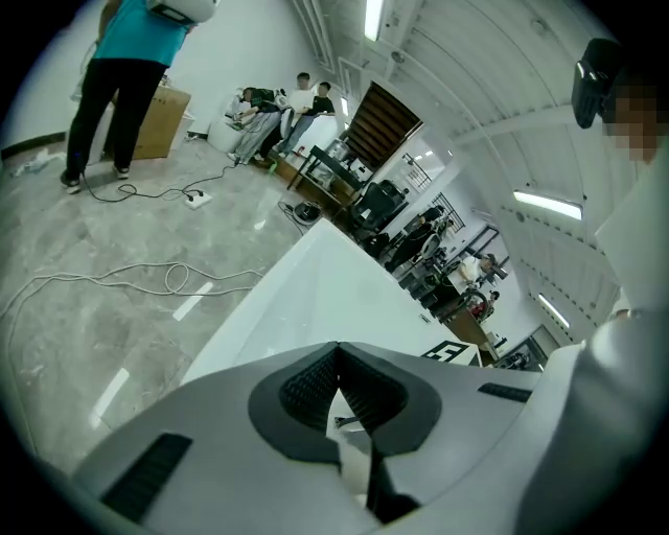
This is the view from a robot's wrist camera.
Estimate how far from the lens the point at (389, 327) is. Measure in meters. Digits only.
0.774
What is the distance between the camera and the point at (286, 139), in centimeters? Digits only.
227.6
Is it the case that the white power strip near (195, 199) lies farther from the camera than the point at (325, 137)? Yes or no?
no
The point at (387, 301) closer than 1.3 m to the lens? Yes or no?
yes
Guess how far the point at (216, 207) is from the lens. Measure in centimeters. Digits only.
120.6
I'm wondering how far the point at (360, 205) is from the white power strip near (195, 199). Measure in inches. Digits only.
85.9
